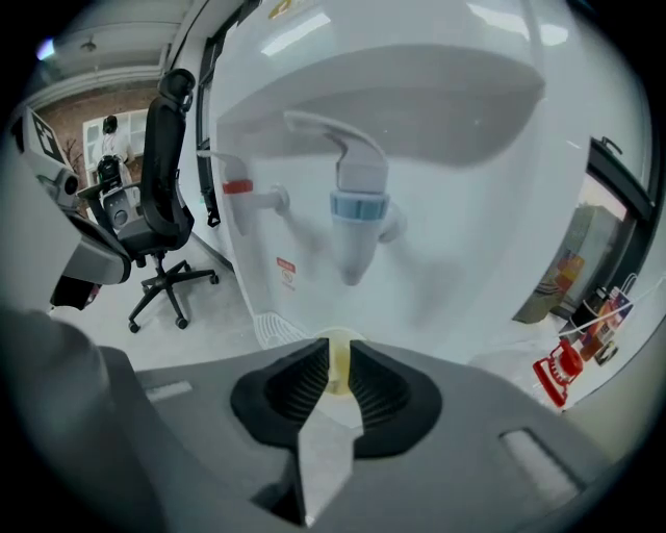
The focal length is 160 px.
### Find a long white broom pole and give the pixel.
Long white broom pole not visible.

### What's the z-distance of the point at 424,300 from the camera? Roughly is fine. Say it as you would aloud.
Eleven centimetres.

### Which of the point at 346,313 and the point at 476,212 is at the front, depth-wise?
The point at 476,212.

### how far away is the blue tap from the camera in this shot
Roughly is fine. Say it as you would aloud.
Six centimetres.

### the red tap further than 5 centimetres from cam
Yes.

